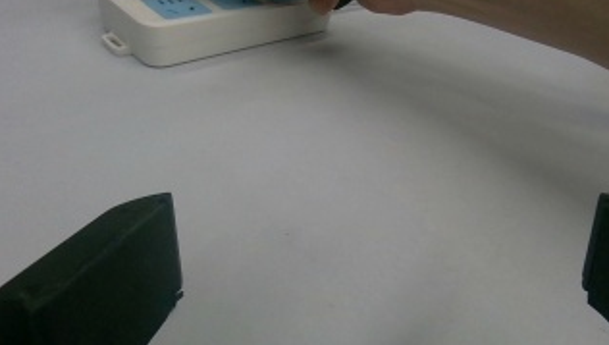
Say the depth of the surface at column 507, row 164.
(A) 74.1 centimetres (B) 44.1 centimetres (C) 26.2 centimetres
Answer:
C
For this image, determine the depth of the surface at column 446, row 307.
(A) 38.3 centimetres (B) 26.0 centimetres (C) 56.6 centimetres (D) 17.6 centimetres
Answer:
D
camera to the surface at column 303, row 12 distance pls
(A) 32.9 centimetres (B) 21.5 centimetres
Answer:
A
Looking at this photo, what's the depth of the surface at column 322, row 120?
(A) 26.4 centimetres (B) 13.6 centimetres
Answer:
A
